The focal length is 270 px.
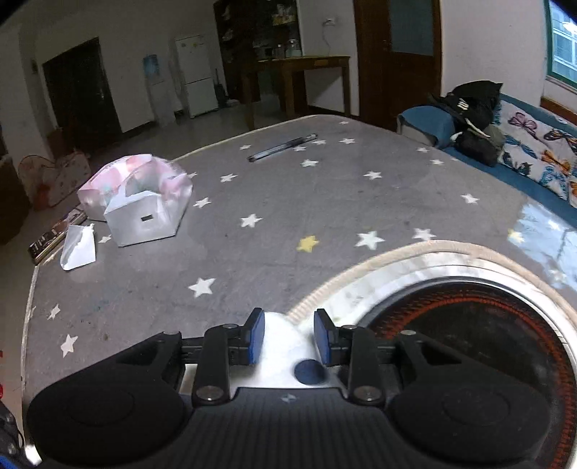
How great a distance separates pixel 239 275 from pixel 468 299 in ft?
0.670

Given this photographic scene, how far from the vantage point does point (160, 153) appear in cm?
272.5

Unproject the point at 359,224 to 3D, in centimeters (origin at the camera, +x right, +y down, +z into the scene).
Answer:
(7.5, -2.7, 27.5)

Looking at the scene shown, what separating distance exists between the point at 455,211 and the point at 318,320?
255 millimetres

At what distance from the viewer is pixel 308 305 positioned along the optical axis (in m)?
0.206

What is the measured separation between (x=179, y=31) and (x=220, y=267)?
194.45 inches

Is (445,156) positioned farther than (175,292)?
Yes

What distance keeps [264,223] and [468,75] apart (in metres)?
2.039

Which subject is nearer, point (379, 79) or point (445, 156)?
point (445, 156)

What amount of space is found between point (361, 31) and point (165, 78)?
327.3 centimetres

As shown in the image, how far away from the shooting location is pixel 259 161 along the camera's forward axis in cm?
42.0

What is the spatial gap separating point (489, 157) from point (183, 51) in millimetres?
4285

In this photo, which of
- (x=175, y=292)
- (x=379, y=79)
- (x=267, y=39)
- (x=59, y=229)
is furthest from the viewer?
(x=267, y=39)

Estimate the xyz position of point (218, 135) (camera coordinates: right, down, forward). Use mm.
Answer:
(-817, -1335, 2860)

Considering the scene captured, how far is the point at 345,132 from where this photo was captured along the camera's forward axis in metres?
0.496

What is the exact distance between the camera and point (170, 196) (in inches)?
11.23

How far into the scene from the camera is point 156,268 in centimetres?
25.5

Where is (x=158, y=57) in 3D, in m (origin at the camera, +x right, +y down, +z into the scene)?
(-2.134, -3.152, 3.173)

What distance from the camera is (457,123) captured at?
1089 millimetres

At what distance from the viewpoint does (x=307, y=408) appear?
51 mm

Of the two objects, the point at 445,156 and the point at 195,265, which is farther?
the point at 445,156

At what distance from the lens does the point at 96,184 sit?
0.318m

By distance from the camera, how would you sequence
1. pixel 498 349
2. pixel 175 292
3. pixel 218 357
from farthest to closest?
pixel 175 292, pixel 498 349, pixel 218 357
